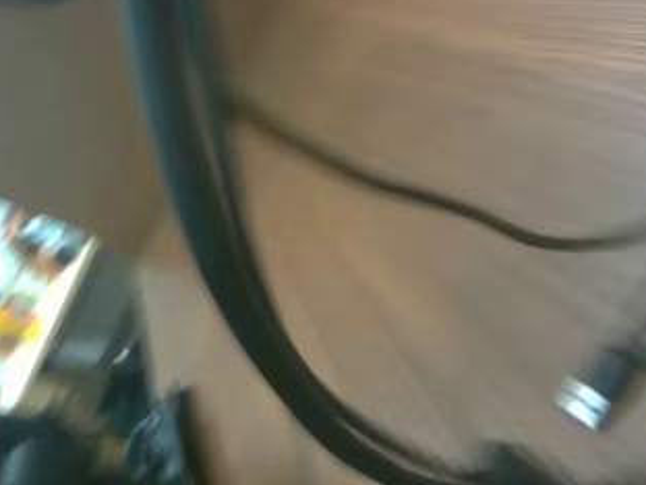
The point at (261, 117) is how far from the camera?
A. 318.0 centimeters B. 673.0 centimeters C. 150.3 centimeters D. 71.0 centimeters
D.
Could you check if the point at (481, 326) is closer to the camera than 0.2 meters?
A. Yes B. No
B.
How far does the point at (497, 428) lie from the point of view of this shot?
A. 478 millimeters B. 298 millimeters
B.
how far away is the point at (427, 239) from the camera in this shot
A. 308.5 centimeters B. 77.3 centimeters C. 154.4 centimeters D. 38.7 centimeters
D.
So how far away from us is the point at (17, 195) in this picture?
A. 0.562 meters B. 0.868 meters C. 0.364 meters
B.
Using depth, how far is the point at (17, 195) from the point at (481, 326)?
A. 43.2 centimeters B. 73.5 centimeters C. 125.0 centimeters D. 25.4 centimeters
B.
